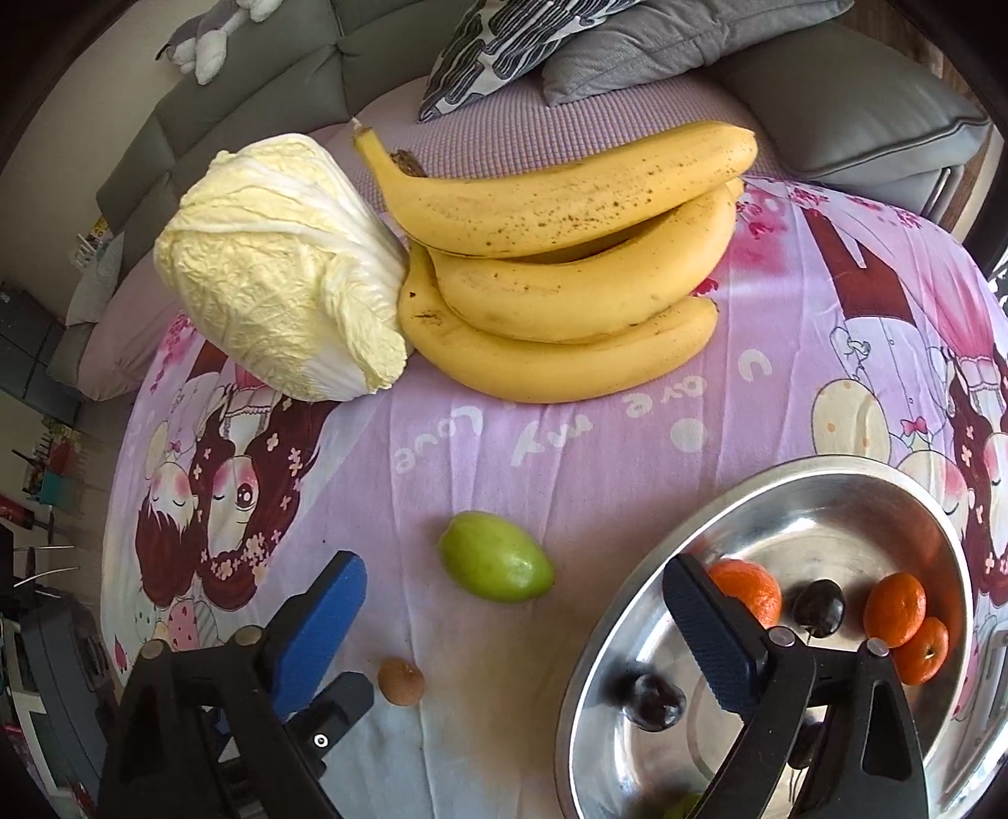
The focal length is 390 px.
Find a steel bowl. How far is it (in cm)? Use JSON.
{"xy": [628, 766], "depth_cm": 13.2}
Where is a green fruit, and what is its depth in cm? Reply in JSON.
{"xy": [488, 555], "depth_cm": 15.9}
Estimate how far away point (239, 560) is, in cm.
23.0
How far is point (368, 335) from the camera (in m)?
0.138
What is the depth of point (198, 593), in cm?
23.3
